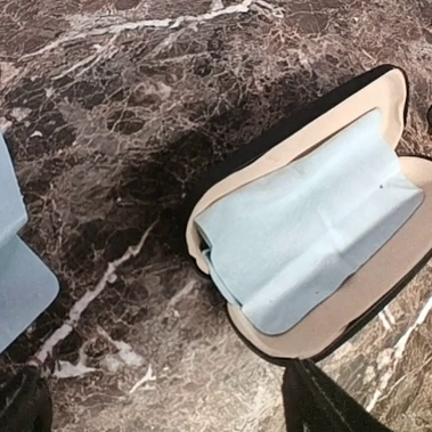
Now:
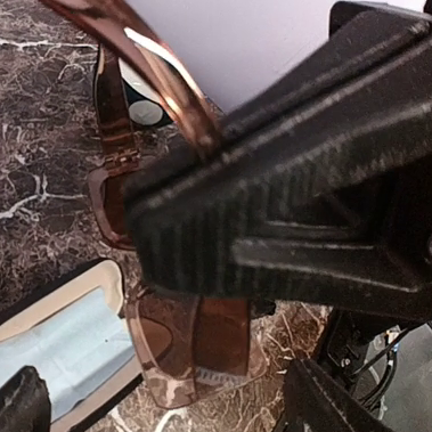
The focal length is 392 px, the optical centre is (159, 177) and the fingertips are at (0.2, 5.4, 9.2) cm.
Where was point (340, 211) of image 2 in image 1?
out of view
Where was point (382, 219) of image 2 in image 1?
out of view
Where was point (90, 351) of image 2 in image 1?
[362, 201]
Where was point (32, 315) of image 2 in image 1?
[294, 145]
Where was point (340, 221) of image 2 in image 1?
out of view
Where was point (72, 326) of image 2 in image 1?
[342, 163]
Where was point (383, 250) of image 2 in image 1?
out of view
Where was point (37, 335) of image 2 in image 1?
[299, 174]
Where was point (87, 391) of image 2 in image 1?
[358, 261]
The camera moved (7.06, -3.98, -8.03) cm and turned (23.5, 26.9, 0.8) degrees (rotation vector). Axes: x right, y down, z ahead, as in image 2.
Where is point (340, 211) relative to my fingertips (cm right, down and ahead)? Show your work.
In image 1: out of view, so can't triangulate
Estimated depth ≈ 8.3 cm
Right of the camera ≈ 4.1 cm
Down from the camera ≈ 0.8 cm
Offset = (right, down, depth) − fingertips = (4.1, 0.8, 8.3) − (0.2, 5.4, 9.2) = (3.9, -4.6, -0.9) cm
Is that point where the fingertips would close? no
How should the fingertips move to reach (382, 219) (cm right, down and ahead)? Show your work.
In image 1: out of view, so can't triangulate
Estimated depth ≈ 7.9 cm
Right of the camera ≈ 5.1 cm
Down from the camera ≈ 1.0 cm
Offset = (right, down, depth) − fingertips = (5.1, 1.0, 7.9) − (0.2, 5.4, 9.2) = (4.9, -4.4, -1.3) cm
Is that point where the fingertips would close? no
